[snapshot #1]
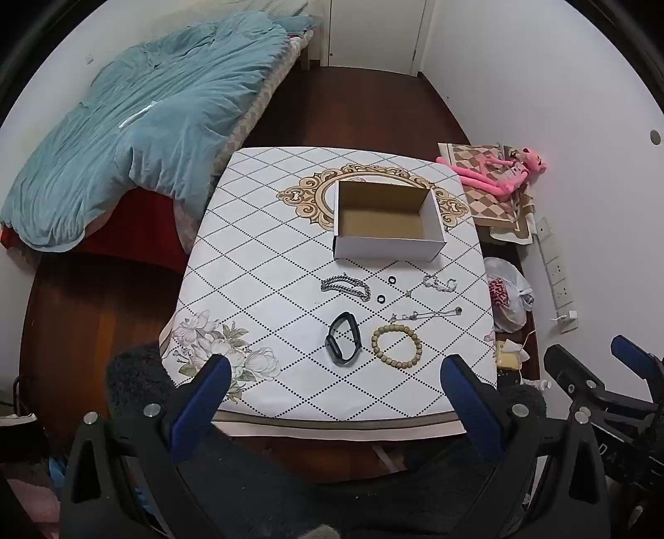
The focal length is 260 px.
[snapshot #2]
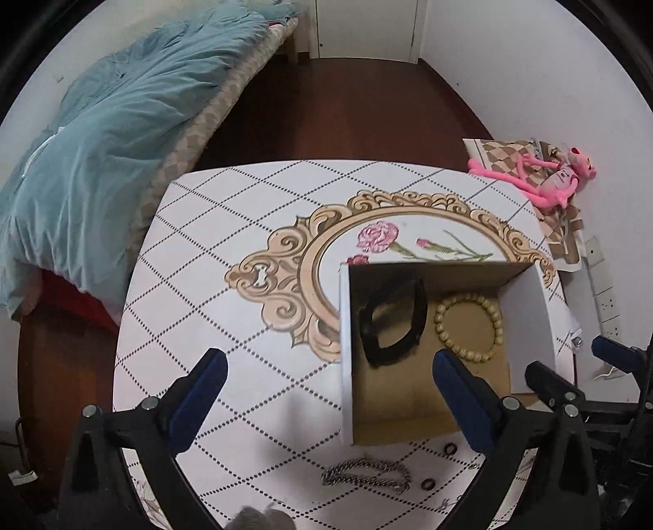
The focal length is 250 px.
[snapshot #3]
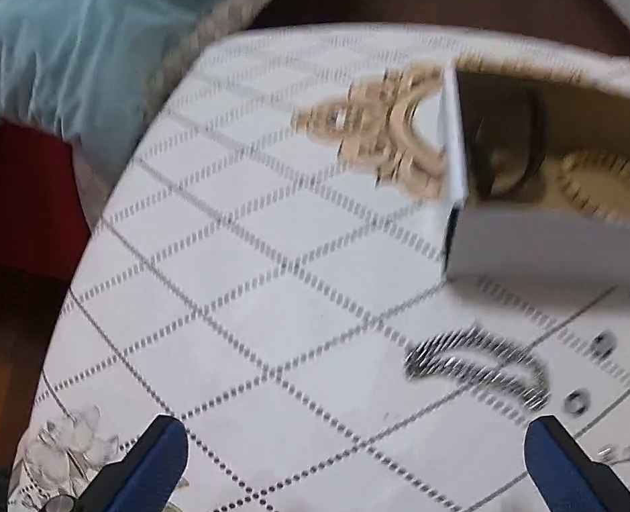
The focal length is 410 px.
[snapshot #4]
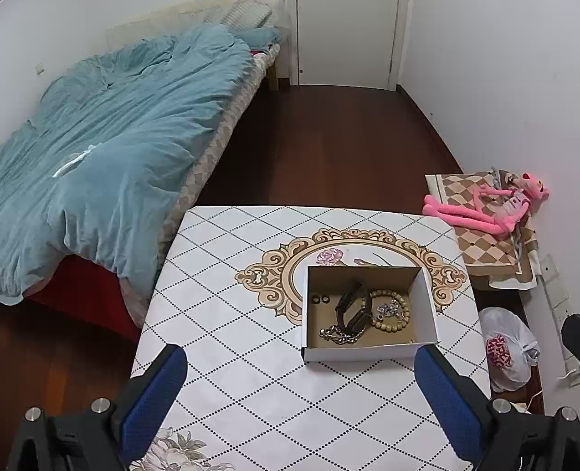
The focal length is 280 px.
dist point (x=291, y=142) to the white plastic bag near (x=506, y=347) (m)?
about 1.440 m
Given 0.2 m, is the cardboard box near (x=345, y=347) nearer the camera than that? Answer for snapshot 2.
yes
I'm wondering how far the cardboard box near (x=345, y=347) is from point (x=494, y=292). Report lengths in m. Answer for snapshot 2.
about 0.184 m
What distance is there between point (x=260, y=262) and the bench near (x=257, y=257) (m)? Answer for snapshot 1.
about 0.012 m
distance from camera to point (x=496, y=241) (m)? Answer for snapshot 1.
about 0.862 m
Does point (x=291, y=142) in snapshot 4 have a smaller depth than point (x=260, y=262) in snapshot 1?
no
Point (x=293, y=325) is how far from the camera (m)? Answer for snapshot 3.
about 0.233 m
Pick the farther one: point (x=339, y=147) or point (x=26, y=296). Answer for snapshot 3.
point (x=26, y=296)
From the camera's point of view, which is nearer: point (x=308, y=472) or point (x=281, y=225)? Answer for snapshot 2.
point (x=308, y=472)
